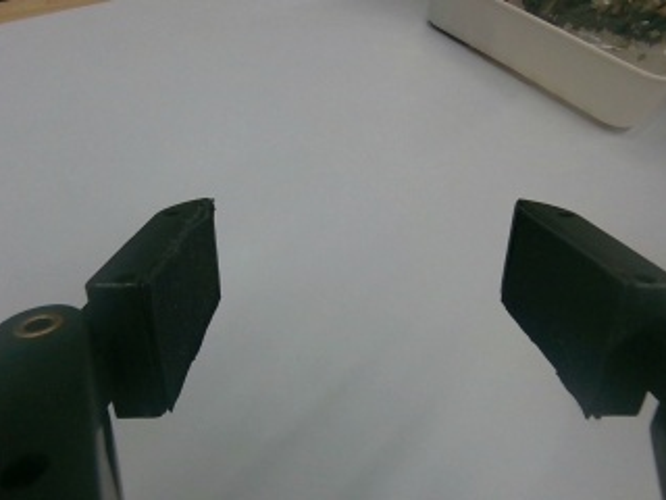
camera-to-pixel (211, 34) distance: 36.7 cm
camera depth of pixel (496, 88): 37.3 cm
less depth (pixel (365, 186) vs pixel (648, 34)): pixel (365, 186)
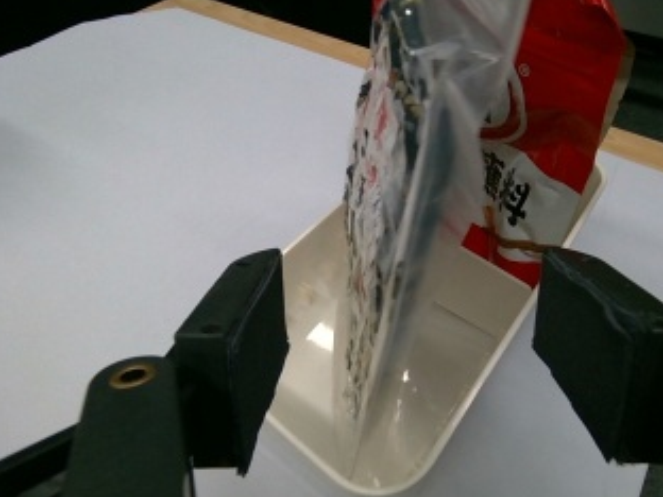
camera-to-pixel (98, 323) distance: 33.1 cm
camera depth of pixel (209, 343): 6.9 cm
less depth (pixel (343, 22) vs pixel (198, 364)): pixel (198, 364)
